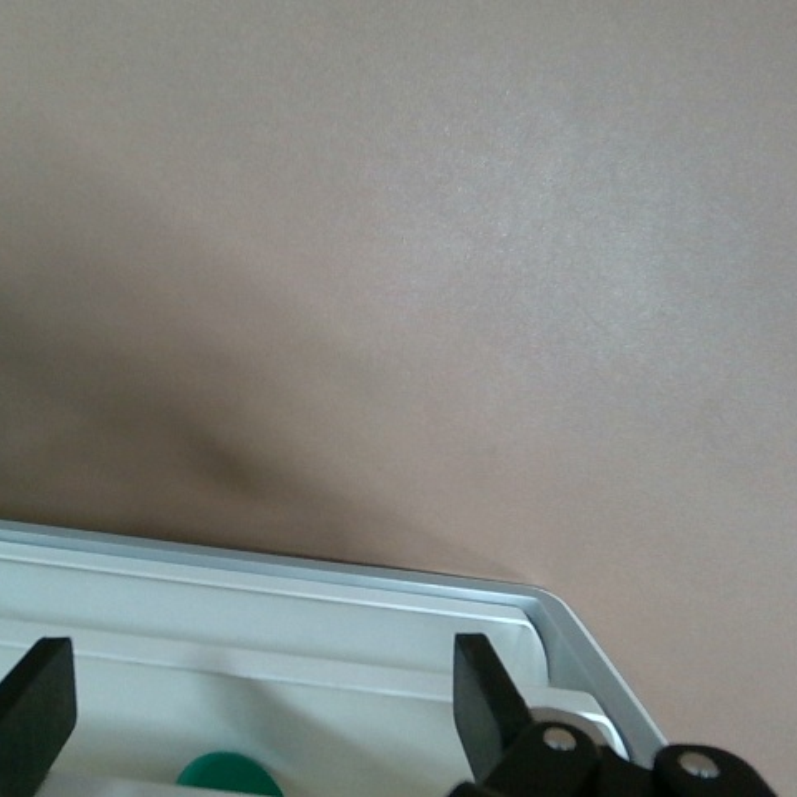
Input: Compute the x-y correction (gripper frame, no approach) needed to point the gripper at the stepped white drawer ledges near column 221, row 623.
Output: left: 2 cm; down: 3 cm
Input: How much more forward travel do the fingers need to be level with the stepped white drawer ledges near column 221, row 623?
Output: 9 cm
